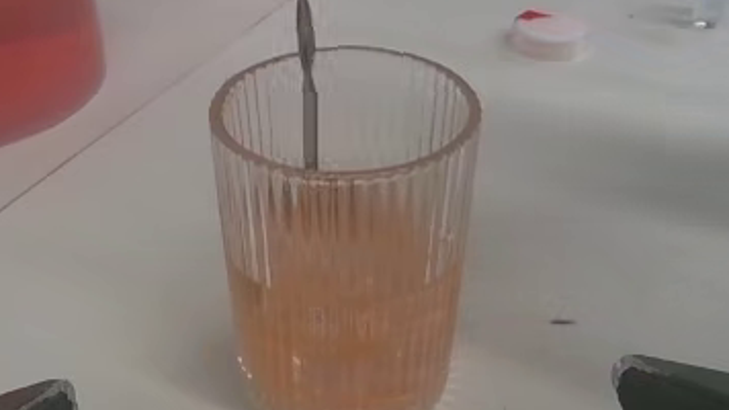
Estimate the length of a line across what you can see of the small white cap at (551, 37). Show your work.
True size ≈ 3.8 cm
Edges: (511, 30), (586, 44)
Size in pixels = sqrt((586 - 511)^2 + (44 - 30)^2) = 76 px
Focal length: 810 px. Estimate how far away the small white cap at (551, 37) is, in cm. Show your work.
Depth = focal length * true size / size in pixels = 810 * 3.8 / 76 = 40.5 cm
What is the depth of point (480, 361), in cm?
25.9
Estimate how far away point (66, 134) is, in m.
0.390
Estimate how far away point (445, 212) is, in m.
0.211
